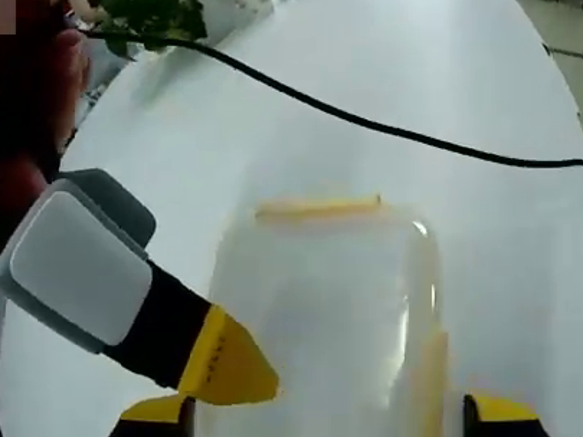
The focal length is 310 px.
### What distance separates the spot at (503, 137) from the camera?
19.5 cm

### Need depth of the spot at (428, 161) from the camera.
21.3 cm

### Of the spot at (452, 108) and the spot at (445, 344), which sits deeper in the scene?
The spot at (452, 108)

### what is distance of the spot at (343, 377) to the camera
16.8 cm

### How far into the scene is the spot at (566, 258), counting from the camera?
13.5 cm

### From where this photo was taken, how far away is the spot at (441, 132)?
22.1 cm

### dist the spot at (445, 344) to the spot at (503, 137)?
16.9 cm

